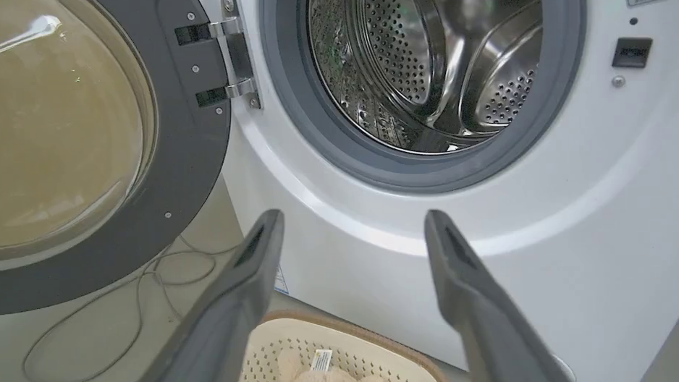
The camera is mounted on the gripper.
(1) dist the door near x=175, y=159 to the washing machine near x=609, y=196?
[A] 30.5 cm [B] 46.1 cm
Solution: B
(2) Compute the norm of the vector from the steel drum near x=429, y=36 to the surface at x=608, y=92.
[A] 130.6 cm [B] 66.1 cm [C] 92.9 cm [D] 47.0 cm
Solution: D
(3) depth from camera for the surface at x=294, y=142
[A] 49.5 cm [B] 14.5 cm [C] 21.8 cm [D] 32.9 cm
Solution: A
(4) Which is farther away in this picture, the washing machine near x=609, y=196 or the door near x=175, y=159?
[A] the door [B] the washing machine
Solution: A
(5) Say whether the surface at x=608, y=92 sits closer to the lens than the surface at x=357, y=142 does.
[A] Yes [B] No
Solution: A
